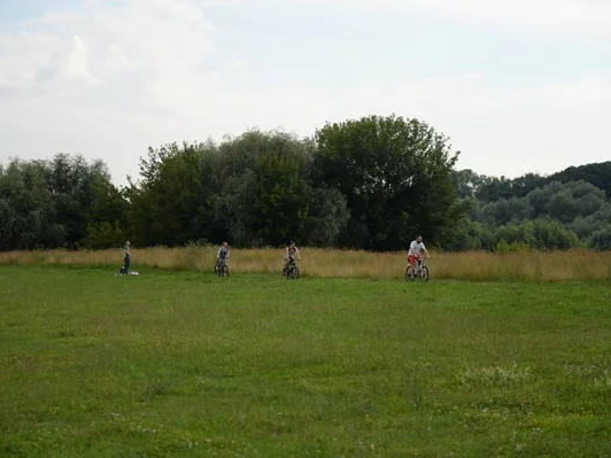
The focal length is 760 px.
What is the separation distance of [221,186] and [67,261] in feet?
69.8

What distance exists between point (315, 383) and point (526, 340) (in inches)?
231

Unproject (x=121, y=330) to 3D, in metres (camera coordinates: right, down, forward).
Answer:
(-4.45, 2.44, 18.30)

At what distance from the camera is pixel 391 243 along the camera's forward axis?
7461 centimetres

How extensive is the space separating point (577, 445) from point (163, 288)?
25187mm

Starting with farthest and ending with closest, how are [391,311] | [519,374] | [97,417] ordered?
[391,311]
[519,374]
[97,417]

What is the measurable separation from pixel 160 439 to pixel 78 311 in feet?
49.6

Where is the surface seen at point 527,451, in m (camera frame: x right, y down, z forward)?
(2.36, 2.36, 8.07)

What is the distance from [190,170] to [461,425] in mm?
72001

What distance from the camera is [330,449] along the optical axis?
8.32 m

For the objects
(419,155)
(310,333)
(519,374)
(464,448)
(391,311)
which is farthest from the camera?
(419,155)

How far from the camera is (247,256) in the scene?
46354 millimetres

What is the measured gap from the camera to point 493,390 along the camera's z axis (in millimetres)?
10931

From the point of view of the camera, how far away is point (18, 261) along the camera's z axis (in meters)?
57.2

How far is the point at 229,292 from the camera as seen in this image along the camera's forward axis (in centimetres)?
2905

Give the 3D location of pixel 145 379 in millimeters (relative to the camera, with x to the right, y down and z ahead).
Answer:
(-2591, 2433, 12274)

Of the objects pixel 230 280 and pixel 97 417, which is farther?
pixel 230 280

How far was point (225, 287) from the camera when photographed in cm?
3157

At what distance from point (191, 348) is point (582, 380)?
754 cm

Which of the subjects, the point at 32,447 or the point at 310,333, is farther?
the point at 310,333

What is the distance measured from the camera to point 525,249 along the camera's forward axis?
38975 mm

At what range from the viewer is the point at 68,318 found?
21.0m
